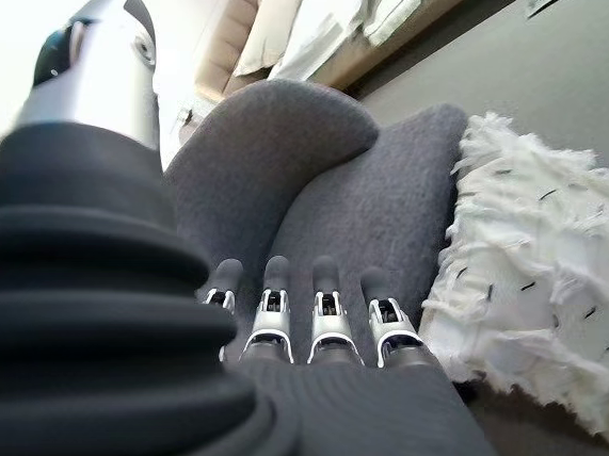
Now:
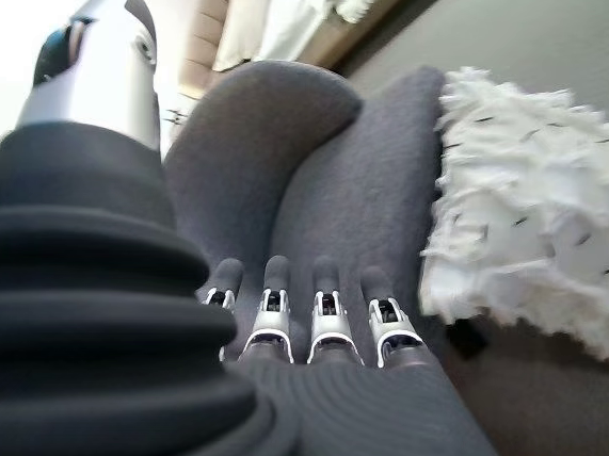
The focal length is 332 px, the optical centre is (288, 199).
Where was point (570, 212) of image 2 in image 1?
[579, 282]
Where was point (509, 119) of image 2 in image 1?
[528, 175]
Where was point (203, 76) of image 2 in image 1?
[222, 79]
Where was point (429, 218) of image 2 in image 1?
[435, 266]
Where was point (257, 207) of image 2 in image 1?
[260, 220]
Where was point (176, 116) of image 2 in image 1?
[188, 116]
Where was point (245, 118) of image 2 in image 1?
[259, 133]
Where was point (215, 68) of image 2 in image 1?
[236, 73]
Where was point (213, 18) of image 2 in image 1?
[239, 23]
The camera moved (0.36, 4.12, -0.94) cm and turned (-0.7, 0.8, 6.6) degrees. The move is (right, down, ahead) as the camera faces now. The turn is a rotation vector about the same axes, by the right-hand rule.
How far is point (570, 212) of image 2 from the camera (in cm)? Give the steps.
Match in image 1: (579, 282)
Lens distortion: too large to triangulate
Depth by eye ≈ 44.8 cm
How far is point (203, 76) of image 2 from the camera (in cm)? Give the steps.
Match in image 1: (222, 79)
Lens distortion: small
Corrected for the turn = (222, 79) rotated by (0.7, -0.8, -6.6) degrees = (203, 83)
Shift in y = 83 − 76 = 7 px, too small to triangulate
Depth by eye ≈ 236.5 cm
